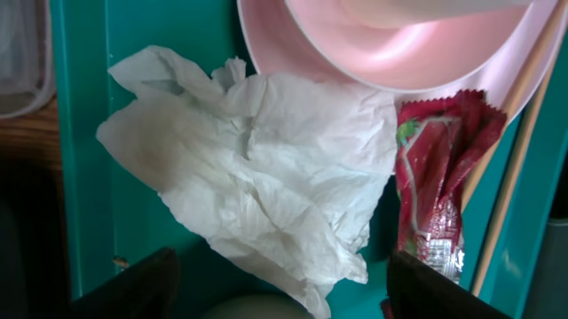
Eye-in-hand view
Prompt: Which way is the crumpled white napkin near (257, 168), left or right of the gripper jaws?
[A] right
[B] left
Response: [B] left

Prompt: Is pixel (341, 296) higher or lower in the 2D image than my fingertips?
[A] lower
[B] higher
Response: [A] lower

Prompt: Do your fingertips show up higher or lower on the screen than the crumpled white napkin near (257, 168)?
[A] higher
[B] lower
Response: [B] lower

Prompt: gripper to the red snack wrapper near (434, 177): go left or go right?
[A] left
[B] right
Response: [B] right

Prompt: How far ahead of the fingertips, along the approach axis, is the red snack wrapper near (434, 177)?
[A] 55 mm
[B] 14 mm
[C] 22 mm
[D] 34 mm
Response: [A] 55 mm

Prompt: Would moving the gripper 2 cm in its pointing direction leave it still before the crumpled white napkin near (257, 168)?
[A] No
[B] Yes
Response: [B] Yes

